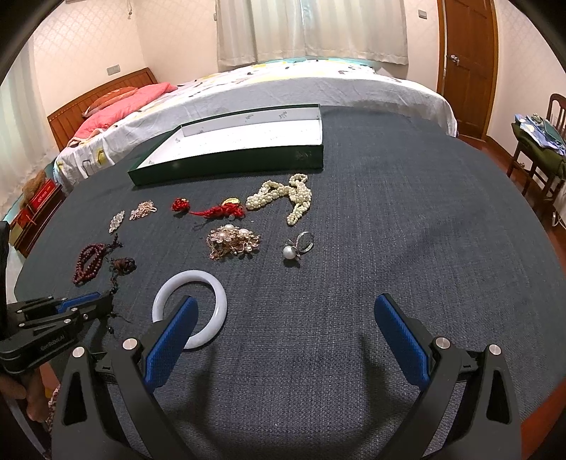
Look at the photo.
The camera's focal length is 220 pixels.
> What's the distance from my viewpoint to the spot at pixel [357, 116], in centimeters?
42.6 cm
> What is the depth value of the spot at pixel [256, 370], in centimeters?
12.4 cm
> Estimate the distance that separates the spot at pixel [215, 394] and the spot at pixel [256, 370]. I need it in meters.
0.035 m
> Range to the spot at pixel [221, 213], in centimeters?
22.4 cm
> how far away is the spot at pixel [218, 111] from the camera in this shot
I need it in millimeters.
559 mm
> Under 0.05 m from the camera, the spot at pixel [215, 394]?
no
